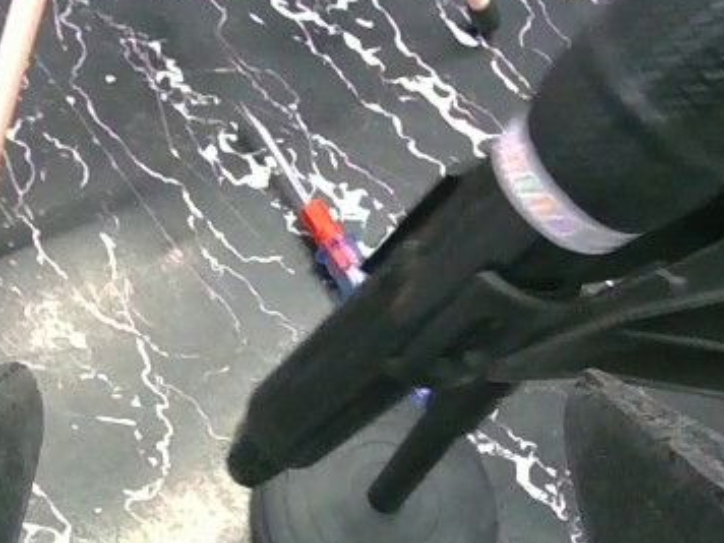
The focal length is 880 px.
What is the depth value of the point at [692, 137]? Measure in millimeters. 158 mm.
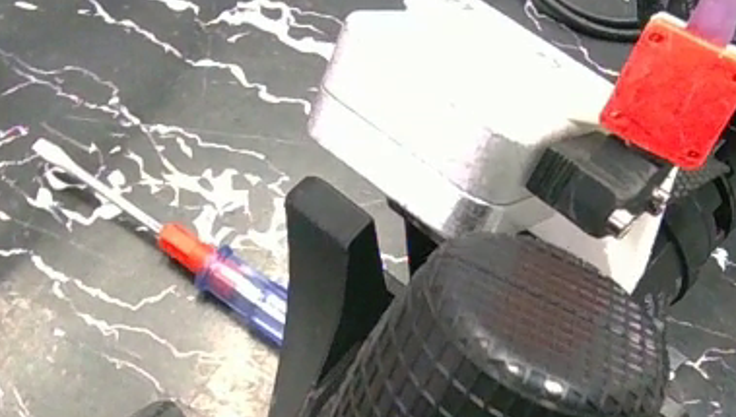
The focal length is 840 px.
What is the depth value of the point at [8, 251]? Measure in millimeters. 389 mm.
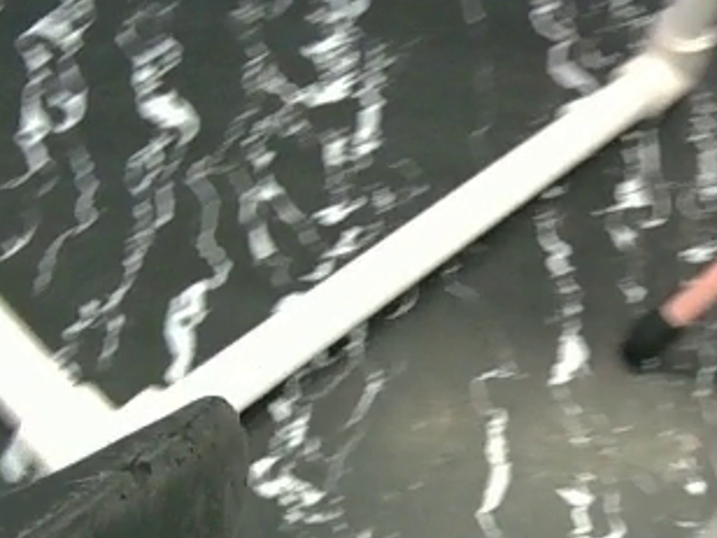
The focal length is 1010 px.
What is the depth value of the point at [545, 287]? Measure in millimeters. 495 mm.
